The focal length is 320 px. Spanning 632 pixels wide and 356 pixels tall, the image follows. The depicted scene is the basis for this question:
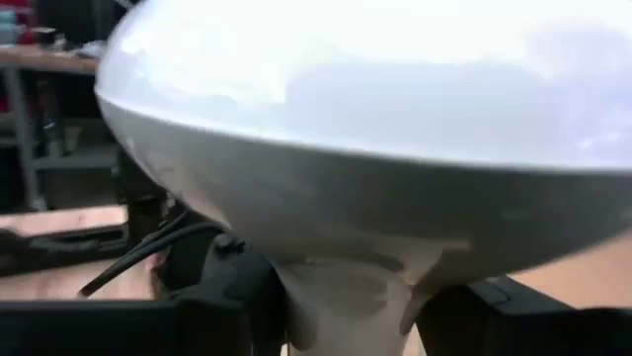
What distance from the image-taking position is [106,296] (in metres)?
0.416

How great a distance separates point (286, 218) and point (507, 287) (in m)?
0.047

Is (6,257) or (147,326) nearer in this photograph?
(147,326)

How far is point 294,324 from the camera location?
79 mm

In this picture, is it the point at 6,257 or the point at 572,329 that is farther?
the point at 6,257

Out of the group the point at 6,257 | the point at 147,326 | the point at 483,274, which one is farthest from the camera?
the point at 6,257

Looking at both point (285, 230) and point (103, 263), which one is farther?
point (103, 263)

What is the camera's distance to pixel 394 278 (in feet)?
0.201

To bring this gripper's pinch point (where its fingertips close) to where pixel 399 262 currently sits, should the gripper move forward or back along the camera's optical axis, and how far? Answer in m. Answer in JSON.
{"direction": "back", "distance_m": 0.054}

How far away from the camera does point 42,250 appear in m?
0.436

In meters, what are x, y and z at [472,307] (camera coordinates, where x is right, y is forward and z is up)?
(0.031, 0.063, -0.026)

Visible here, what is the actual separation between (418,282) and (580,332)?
2.5 cm

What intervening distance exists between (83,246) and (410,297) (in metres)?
0.544

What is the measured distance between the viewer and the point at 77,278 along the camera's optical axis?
43.5 cm

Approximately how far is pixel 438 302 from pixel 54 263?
0.545 meters

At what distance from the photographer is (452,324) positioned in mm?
71

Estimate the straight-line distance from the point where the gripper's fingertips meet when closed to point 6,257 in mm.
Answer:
520

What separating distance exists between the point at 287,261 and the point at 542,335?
4.3 cm

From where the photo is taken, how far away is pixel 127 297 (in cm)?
41.9

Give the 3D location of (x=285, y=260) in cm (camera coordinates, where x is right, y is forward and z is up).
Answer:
(-0.6, 6.2, -1.6)

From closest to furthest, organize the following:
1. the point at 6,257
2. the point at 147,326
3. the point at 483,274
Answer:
the point at 147,326 < the point at 483,274 < the point at 6,257

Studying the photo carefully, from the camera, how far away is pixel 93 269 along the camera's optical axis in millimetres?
450

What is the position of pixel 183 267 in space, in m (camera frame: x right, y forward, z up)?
(-0.110, 0.259, -0.072)

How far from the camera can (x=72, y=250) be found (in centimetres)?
45.3

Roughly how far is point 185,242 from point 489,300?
0.248 metres

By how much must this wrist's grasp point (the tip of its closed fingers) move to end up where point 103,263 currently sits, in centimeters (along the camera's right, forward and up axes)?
(-32.5, 35.2, -10.5)

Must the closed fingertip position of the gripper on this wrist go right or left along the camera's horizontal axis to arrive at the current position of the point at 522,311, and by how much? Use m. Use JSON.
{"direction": "right", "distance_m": 0.024}
